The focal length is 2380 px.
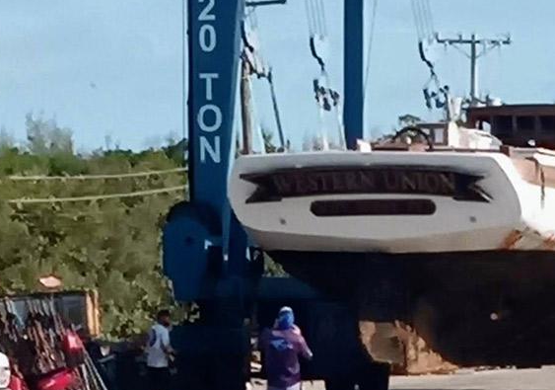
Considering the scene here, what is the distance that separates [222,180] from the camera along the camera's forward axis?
42908mm

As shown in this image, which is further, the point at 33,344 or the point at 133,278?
the point at 133,278

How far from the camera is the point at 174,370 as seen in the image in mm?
41373

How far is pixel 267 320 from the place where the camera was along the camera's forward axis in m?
43.5

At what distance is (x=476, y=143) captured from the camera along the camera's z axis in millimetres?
39589

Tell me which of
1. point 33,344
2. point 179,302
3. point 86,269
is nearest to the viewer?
point 33,344

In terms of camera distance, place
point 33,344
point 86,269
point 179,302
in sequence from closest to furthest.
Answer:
point 33,344, point 179,302, point 86,269

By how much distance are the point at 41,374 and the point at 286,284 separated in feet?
26.5

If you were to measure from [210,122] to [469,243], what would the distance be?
7.65 m

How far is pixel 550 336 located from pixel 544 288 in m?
1.95

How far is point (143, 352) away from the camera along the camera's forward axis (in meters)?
41.2

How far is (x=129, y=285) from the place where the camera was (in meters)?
71.2

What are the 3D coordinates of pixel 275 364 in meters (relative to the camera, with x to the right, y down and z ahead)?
(-0.02, 1.80, 25.33)

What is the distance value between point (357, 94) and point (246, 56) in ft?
27.5

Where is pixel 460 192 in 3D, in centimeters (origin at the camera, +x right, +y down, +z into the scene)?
(285, -5, 3693)

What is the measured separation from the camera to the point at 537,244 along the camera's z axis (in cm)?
3795

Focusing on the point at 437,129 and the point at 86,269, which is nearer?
the point at 437,129

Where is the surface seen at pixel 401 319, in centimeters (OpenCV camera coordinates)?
(205, 205, 3927)

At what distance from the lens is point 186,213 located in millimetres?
42152

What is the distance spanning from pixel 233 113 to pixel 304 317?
4094mm

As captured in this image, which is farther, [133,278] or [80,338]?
[133,278]

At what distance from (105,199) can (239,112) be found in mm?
34415

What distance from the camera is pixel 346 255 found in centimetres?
3927
